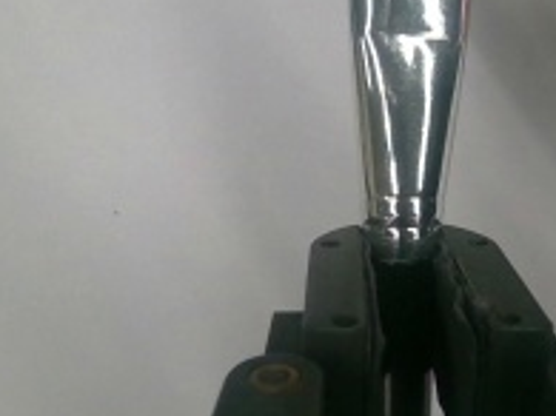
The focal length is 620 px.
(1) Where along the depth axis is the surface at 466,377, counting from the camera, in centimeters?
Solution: 7.3 cm.
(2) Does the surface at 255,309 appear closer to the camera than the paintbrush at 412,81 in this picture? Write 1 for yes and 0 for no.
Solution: 0
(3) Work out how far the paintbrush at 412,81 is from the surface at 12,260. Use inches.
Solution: I get 5.1 in.
